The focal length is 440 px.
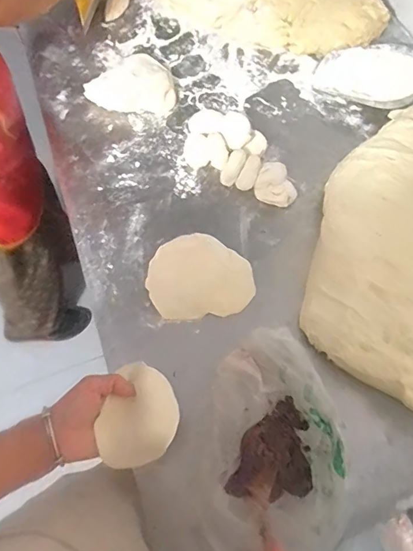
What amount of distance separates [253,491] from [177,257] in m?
0.347

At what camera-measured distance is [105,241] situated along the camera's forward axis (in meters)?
0.728

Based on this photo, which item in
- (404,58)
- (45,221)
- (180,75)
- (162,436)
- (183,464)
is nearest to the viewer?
(162,436)

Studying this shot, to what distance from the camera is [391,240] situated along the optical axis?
23.48 inches

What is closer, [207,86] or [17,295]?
[207,86]

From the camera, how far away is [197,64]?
893mm

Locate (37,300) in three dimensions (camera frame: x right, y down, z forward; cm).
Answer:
(-46.0, 6.5, 121.1)

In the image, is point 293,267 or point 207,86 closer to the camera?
point 293,267

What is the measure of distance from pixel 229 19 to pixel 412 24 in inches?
15.53

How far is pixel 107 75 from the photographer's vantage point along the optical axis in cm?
83.7

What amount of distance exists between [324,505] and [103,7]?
3.312 feet

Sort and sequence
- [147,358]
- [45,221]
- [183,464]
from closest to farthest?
1. [183,464]
2. [147,358]
3. [45,221]

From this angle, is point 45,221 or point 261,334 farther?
point 45,221

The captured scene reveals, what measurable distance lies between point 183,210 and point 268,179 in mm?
155

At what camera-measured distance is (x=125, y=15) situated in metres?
0.935

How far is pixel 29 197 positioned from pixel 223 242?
45.8cm

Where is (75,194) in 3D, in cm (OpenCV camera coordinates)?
(-23.1, -14.3, 77.2)

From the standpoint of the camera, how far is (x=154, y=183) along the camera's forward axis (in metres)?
0.776

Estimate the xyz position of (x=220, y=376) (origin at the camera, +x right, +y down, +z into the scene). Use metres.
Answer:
(0.019, 0.132, 0.587)

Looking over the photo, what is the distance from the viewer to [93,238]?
28.86 inches

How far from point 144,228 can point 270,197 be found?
22.0cm

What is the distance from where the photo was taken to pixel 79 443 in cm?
48.5

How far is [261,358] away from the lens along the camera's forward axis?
0.603 m
